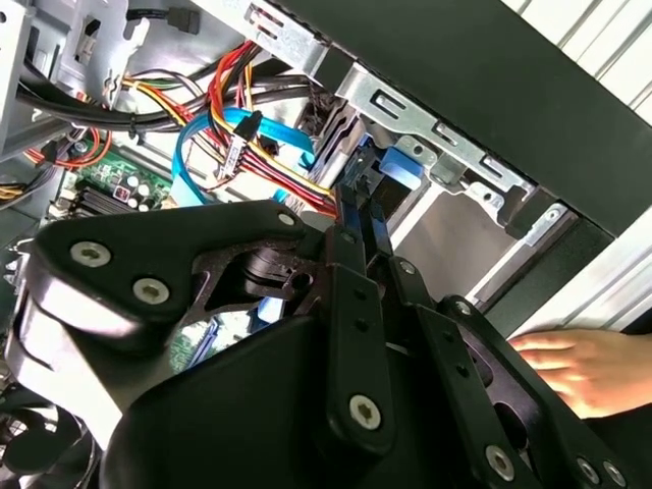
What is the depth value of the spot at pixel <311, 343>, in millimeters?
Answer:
The spot at pixel <311, 343> sits about 83 mm away.
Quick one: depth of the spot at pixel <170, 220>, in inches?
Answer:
Around 3.5 in.
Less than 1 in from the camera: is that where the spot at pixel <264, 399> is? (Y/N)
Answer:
N.
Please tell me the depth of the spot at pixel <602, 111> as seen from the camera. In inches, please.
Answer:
The depth is 5.2 in.
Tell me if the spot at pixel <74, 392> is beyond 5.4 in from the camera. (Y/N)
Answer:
N.
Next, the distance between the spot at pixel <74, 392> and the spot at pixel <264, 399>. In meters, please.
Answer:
My estimate is 0.034 m.
